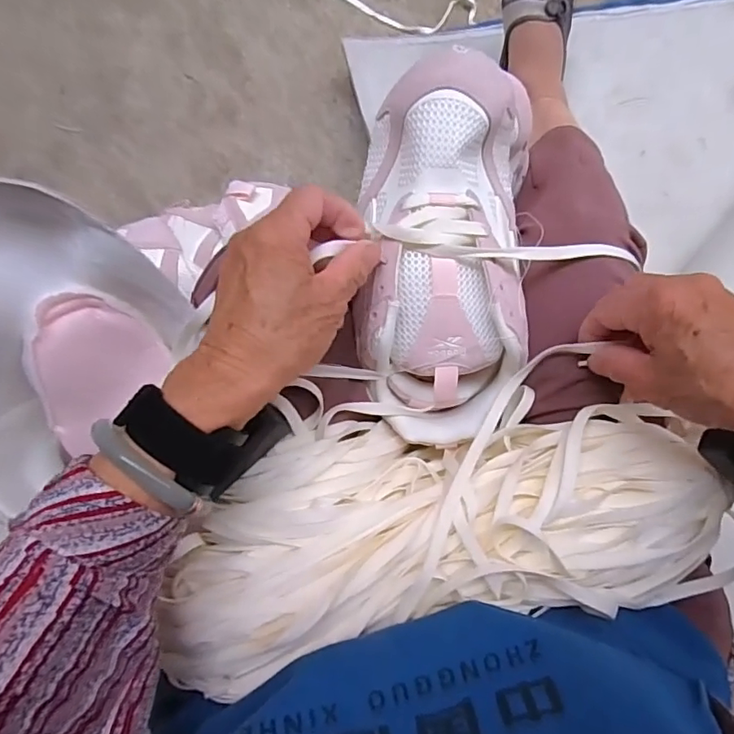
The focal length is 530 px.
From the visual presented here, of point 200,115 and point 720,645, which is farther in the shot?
point 200,115

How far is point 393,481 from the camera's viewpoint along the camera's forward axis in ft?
1.114

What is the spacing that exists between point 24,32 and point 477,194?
31.89 inches

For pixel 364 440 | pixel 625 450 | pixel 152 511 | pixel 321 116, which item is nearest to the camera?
pixel 152 511

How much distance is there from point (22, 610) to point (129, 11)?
2.810 ft

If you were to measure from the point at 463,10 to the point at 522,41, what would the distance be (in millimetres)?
176

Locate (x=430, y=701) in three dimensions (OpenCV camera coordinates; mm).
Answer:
(32, 166, 257)

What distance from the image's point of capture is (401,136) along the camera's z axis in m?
0.337

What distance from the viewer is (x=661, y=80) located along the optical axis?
68.7 cm

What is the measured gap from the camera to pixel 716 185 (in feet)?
2.204

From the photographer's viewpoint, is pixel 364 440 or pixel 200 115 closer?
pixel 364 440

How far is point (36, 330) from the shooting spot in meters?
0.350

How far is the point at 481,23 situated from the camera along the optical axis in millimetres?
743

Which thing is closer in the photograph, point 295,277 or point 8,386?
point 295,277

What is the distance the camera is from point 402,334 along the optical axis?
33.5cm

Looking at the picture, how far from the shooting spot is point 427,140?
32.2cm

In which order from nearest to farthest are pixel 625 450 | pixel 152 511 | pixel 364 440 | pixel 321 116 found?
pixel 152 511, pixel 625 450, pixel 364 440, pixel 321 116

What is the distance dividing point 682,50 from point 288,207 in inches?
27.94

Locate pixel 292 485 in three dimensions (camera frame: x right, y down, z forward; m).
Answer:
(-0.042, 0.071, 0.322)

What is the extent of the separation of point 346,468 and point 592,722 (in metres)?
0.187

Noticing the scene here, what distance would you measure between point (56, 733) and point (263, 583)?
0.106 meters

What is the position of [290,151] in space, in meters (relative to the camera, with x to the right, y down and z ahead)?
(-0.099, -0.296, 0.761)

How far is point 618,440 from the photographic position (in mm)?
312
